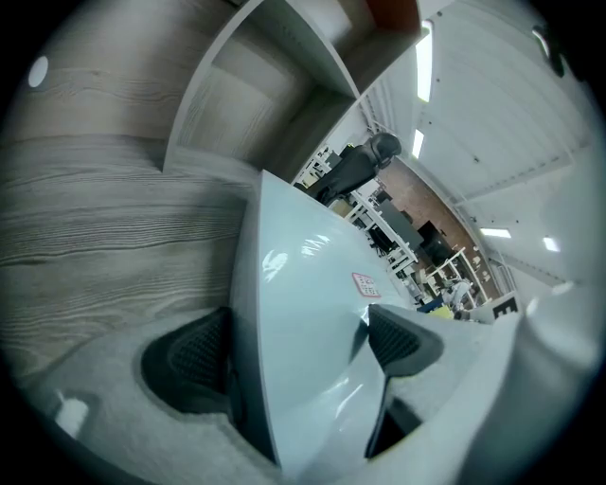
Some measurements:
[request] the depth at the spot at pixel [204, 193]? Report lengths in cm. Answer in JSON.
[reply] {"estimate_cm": 18.1}
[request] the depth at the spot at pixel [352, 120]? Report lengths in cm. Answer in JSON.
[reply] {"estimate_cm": 332.8}
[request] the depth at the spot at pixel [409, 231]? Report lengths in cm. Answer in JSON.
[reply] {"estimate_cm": 177.2}
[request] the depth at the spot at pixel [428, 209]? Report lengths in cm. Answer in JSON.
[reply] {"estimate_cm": 346.8}
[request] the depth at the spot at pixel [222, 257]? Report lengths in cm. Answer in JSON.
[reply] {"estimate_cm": 14.3}
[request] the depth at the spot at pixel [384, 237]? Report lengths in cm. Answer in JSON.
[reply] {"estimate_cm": 237.7}
